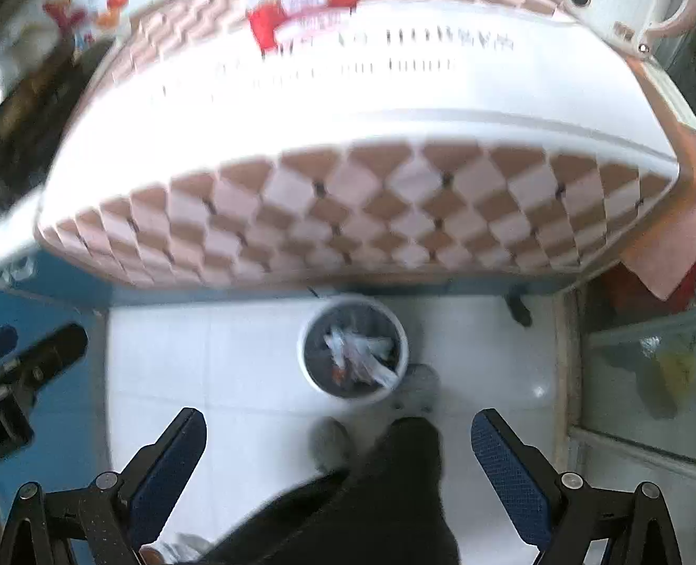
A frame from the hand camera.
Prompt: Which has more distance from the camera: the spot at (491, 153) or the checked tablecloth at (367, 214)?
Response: The checked tablecloth at (367, 214)

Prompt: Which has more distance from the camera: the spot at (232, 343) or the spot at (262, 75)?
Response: The spot at (232, 343)

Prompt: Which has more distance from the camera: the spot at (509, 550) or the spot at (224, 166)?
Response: The spot at (509, 550)

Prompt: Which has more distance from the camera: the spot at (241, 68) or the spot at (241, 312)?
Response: The spot at (241, 312)

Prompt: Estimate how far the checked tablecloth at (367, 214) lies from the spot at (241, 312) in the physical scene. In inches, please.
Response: Approximately 33.6 in

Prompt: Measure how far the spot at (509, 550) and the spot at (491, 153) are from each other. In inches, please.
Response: Approximately 49.3 in

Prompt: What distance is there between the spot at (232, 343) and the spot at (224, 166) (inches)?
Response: Approximately 35.8 in

